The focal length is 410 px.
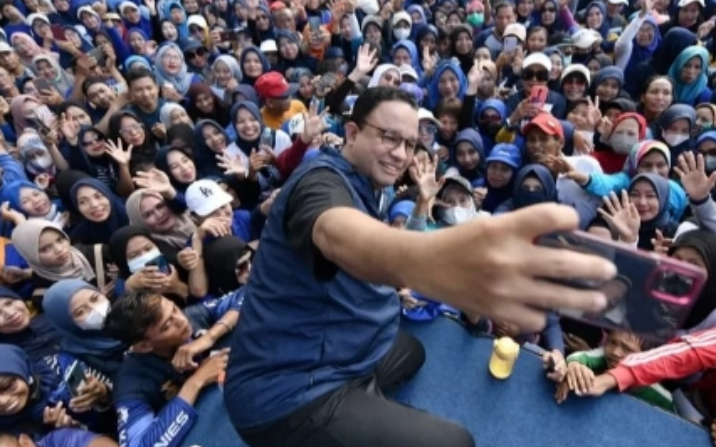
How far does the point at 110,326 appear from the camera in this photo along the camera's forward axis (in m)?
2.36

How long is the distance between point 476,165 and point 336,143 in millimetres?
1482

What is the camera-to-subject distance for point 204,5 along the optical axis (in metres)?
8.79

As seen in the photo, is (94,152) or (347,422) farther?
(94,152)

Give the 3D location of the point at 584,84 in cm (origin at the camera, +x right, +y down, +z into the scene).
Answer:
(267, -163, 449)

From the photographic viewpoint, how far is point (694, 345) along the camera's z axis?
1984mm

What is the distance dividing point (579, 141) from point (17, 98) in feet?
22.2

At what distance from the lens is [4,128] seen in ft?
18.8

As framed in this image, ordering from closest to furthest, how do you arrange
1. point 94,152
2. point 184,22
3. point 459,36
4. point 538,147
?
1. point 538,147
2. point 94,152
3. point 459,36
4. point 184,22

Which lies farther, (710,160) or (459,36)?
(459,36)

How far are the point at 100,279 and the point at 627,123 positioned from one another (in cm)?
484

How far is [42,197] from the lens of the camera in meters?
4.28

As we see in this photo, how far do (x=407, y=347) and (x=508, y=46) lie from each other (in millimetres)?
4985

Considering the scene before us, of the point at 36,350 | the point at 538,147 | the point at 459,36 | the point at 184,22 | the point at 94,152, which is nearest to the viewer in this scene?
the point at 36,350

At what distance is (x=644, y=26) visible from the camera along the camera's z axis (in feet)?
17.1

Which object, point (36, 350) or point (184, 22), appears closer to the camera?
point (36, 350)

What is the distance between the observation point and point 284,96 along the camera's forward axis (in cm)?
509

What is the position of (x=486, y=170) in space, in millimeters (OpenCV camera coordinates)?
(1247, -516, 3799)

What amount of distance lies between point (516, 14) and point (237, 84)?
502cm

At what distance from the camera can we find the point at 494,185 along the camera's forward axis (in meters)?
3.80

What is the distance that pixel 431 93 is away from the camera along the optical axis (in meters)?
5.33

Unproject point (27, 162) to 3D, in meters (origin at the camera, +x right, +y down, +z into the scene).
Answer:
(-3.72, -0.72, 4.93)

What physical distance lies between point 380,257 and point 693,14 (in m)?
7.32
